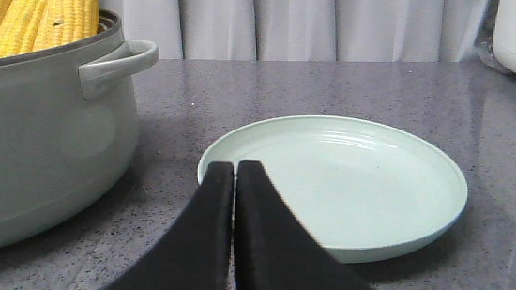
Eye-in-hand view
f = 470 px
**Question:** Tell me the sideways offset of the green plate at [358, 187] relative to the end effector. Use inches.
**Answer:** right: 3.9 in

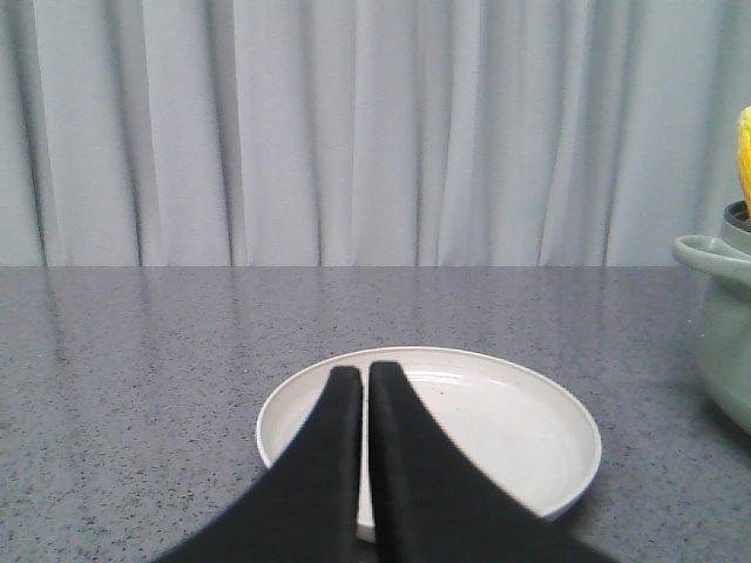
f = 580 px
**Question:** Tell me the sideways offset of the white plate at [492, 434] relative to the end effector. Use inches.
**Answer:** right: 3.3 in

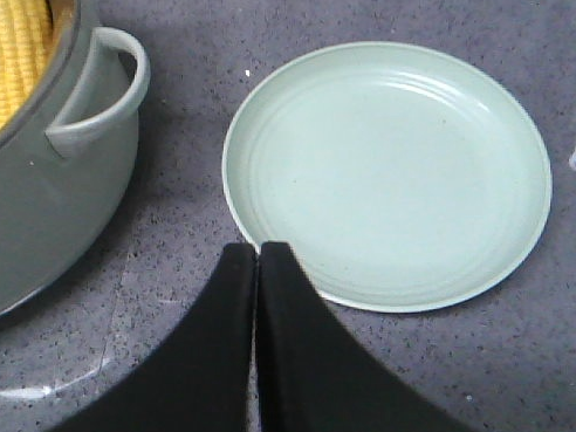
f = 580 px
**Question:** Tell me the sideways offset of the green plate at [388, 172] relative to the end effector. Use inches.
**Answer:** right: 3.4 in

